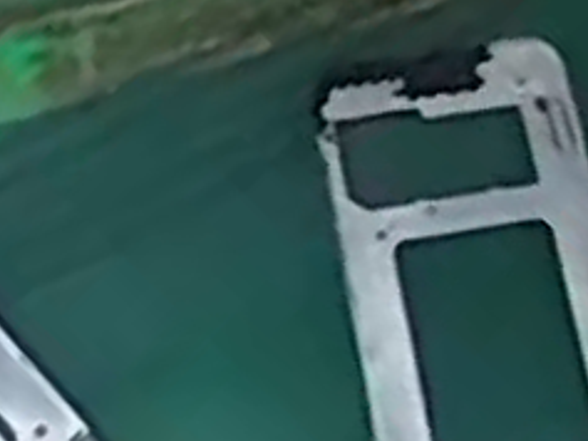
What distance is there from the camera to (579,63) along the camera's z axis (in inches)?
18.34

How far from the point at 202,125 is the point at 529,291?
11.0cm

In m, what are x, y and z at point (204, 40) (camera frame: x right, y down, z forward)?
(-0.027, -0.054, 0.483)

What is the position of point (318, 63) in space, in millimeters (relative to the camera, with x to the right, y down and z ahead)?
(8, -47, 477)

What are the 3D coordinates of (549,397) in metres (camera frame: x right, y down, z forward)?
(0.069, 0.048, 0.425)

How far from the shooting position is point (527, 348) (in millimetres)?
430

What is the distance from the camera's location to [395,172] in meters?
0.457

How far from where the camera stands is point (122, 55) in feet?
1.567

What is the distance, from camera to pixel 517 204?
0.447 metres

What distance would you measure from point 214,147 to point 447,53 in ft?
0.246

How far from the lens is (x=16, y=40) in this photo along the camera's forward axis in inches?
19.18

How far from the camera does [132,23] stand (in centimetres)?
48.2

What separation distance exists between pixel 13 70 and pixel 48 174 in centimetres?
3.7

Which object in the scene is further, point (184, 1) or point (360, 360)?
point (184, 1)

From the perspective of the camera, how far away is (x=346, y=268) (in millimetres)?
445

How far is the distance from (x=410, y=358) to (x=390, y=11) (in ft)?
0.376

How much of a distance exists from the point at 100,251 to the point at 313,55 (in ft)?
0.286

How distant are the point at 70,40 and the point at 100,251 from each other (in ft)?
0.224

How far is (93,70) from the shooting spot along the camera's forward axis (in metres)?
0.476
